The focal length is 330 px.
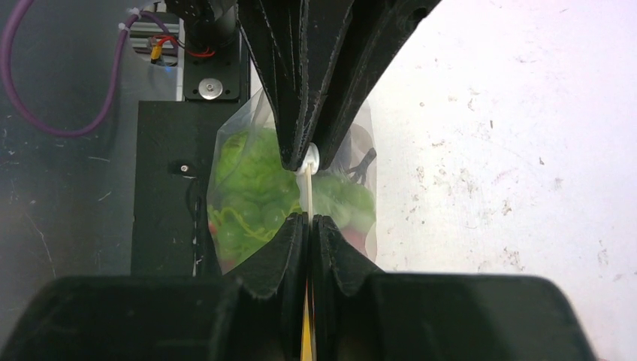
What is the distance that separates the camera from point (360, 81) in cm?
12.8

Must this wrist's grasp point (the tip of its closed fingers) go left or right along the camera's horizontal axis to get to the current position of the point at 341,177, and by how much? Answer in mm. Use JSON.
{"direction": "right", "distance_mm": 19}

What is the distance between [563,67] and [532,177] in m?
0.200

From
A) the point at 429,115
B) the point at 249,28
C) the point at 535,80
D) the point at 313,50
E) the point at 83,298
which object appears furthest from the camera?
the point at 535,80

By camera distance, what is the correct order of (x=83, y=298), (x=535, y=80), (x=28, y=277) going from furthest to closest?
(x=535, y=80) > (x=28, y=277) > (x=83, y=298)

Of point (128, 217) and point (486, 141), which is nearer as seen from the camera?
point (128, 217)

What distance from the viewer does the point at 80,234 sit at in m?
0.367

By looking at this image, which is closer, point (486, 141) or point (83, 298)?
point (83, 298)

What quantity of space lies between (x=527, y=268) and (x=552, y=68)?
31.7 centimetres

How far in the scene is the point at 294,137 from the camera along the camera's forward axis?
5.66 inches

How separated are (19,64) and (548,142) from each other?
2.362ft

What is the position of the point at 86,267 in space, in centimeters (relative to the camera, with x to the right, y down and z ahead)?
(-25.7, 9.8, 36.2)

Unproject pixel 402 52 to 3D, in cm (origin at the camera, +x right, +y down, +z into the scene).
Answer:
(12.6, -18.7, 47.5)

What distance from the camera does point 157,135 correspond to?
0.396 metres

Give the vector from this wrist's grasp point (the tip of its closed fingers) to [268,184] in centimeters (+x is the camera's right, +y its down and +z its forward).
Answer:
(-2.9, -1.5, 7.3)

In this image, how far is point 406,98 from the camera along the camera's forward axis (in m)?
0.462

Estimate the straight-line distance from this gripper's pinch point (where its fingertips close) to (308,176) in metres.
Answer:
0.020

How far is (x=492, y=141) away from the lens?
0.470 meters

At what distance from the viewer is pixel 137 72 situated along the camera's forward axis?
1.343 ft

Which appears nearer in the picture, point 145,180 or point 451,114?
point 145,180

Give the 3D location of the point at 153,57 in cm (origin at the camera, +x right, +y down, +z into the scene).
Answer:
(-20.4, -15.3, 40.5)

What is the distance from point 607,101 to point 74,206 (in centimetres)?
77.3

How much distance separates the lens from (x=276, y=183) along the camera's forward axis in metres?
0.221

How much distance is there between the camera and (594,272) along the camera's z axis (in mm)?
455

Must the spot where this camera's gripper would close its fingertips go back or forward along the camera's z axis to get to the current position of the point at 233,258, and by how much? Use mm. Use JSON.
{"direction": "forward", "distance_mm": 74}

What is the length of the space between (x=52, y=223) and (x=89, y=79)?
17.8 centimetres

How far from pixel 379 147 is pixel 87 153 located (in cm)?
36.3
